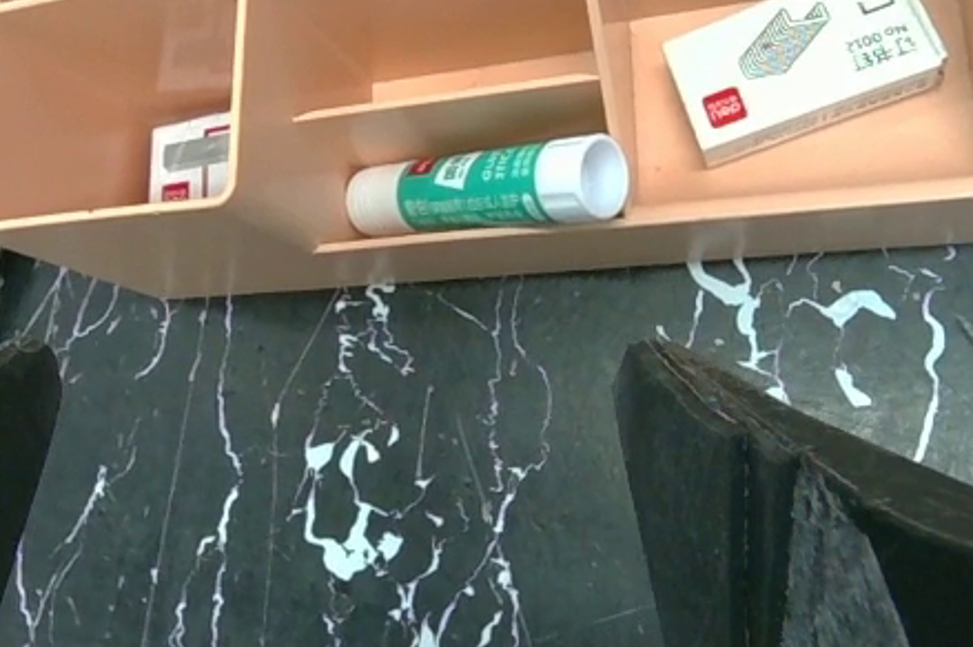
Exceeds 0.03 meters in width: the glue stick seen at x=488, y=182? -> nope
Tell me the distance between the glue stick seen at x=488, y=182 and the small box seen at x=805, y=54. Answer in metres. -> 0.078
how far away is the small box seen at x=805, y=54 from the camera in this shot
Answer in metres. -> 0.219
